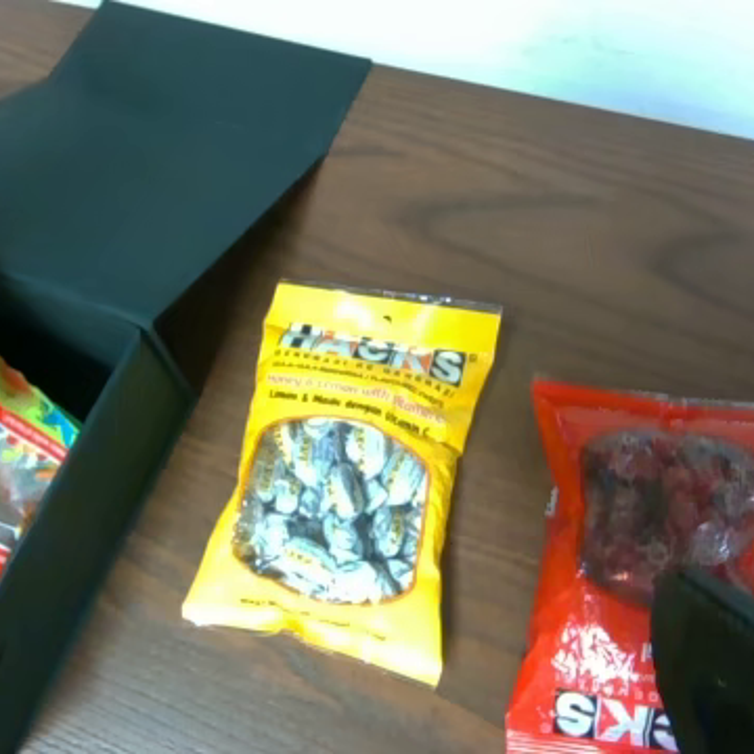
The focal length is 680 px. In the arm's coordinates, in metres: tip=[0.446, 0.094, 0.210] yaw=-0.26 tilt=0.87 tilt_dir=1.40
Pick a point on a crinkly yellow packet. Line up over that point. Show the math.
Crinkly yellow packet: pixel (319, 568)
Where the gripper would land: (365, 668)
Gap right in the picture ≈ -0.017 m
Gap up in the picture ≈ 0.038 m
Picture right, in the arm's axes = (cos(yaw), sin(yaw)) = (cos(-0.26), sin(-0.26)) = (0.966, -0.257)
Picture up, in the arm's axes = (-sin(yaw), cos(yaw)) = (0.257, 0.966)
Move = gap right × picture right + gap up × picture up = -0.017 × (0.966, -0.257) + 0.038 × (0.257, 0.966) = (-0.007, 0.041) m
Goal = tip + move = (0.446, 0.094) + (-0.007, 0.041) = (0.439, 0.135) m
Length of the move = √((-0.007)² + 0.041²) = 0.042 m
Lined up before the move (within 0.02 m)? 0.042 ≥ 0.02, so no
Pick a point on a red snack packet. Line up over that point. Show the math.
Red snack packet: pixel (667, 463)
Where the gripper would land: (365, 668)
Gap right in the picture ≈ 0.128 m
Gap up in the picture ≈ 0.076 m
Picture right, in the arm's axes = (cos(yaw), sin(yaw)) = (cos(-0.26), sin(-0.26)) = (0.966, -0.257)
Picture up, in the arm's axes = (-sin(yaw), cos(yaw)) = (0.257, 0.966)
Move = gap right × picture right + gap up × picture up = 0.128 × (0.966, -0.257) + 0.076 × (0.257, 0.966) = (0.143, 0.041) m
Goal = tip + move = (0.446, 0.094) + (0.143, 0.041) = (0.589, 0.135) m
Length of the move = √(0.143² + 0.041²) = 0.149 m
Lined up before the move (within 0.02 m)? 0.149 ≥ 0.02, so no
